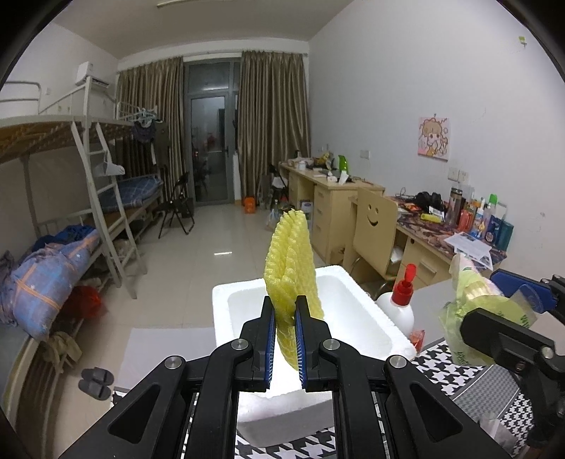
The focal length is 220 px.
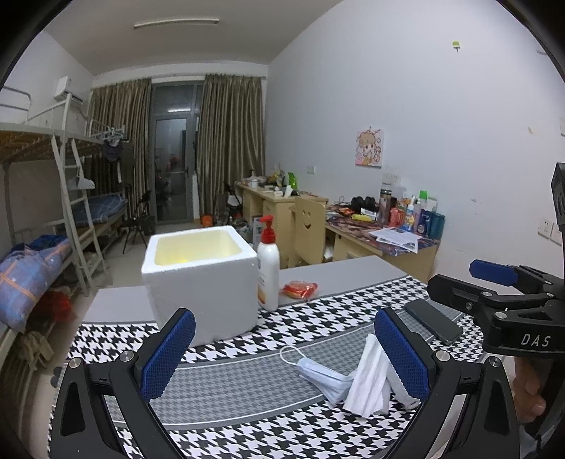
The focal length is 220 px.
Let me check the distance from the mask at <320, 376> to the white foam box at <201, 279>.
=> 8.4 inches
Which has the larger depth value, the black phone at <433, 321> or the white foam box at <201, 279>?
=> The black phone
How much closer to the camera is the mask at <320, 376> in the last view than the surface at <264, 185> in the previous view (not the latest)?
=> 113.9 inches
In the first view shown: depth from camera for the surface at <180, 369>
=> 2.4 inches
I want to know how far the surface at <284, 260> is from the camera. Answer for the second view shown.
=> 82.5 inches
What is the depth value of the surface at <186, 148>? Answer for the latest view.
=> 128.8 inches
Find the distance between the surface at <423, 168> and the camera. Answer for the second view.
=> 43.0 inches
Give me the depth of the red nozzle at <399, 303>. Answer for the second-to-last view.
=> 9.6 inches
